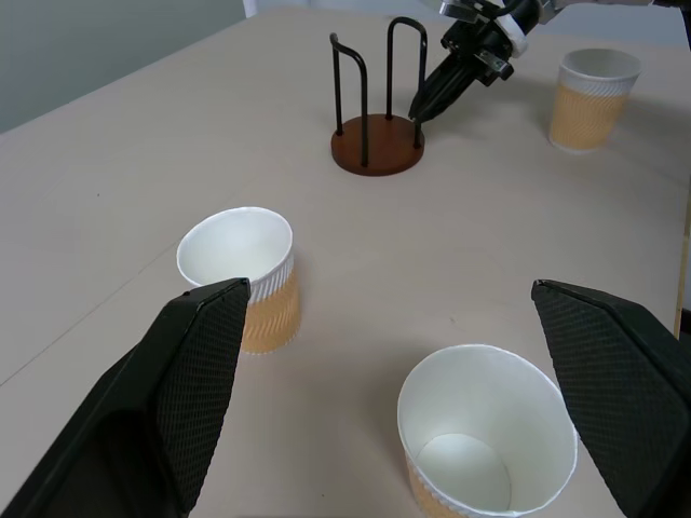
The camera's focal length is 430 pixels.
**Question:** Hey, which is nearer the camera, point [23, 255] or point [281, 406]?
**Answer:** point [281, 406]

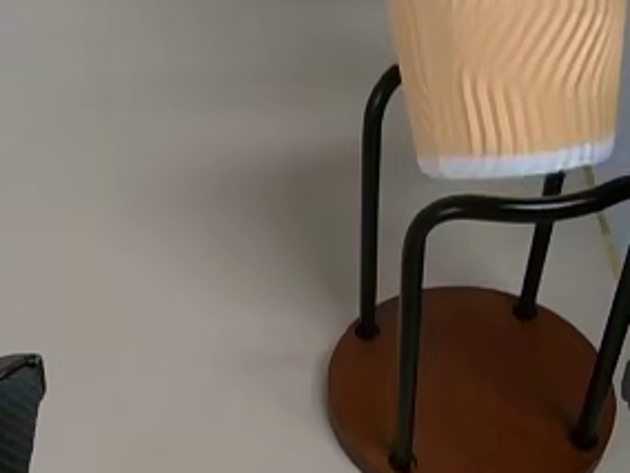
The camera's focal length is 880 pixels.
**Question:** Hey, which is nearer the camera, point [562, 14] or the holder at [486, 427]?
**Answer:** point [562, 14]

